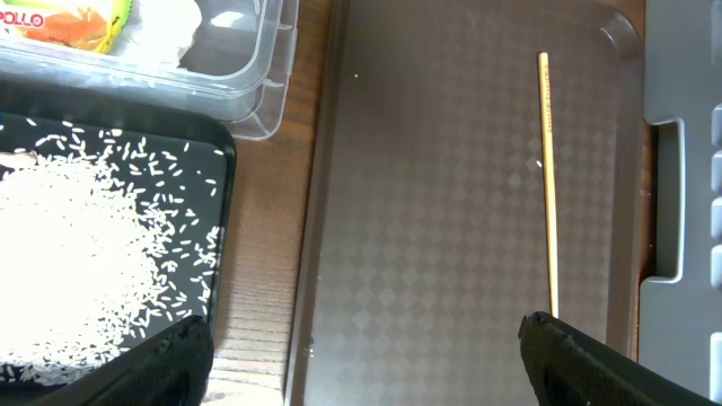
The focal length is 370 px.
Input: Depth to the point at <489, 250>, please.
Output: 31.0 centimeters
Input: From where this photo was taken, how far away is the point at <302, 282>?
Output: 27.0 centimeters
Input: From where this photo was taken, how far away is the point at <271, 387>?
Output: 26.2 centimeters
